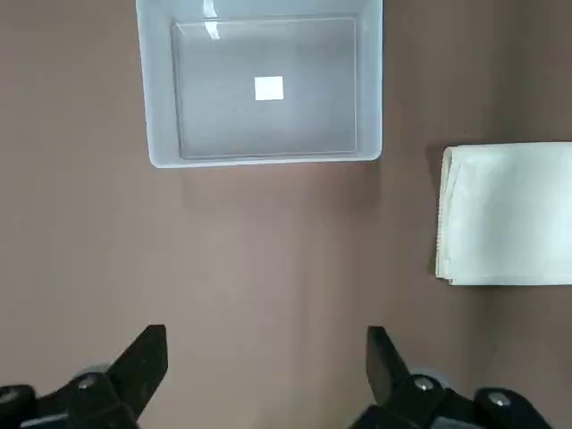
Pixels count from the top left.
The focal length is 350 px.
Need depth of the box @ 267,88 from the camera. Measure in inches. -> approximately 22.2 inches
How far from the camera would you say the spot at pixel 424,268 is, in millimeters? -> approximately 605 millimeters
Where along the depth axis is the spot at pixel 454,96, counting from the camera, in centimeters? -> approximately 56.2 centimeters
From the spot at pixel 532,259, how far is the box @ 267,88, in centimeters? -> approximately 53.0 centimeters
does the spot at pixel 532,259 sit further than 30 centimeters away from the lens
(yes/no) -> yes
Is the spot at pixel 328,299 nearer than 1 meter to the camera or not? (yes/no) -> yes
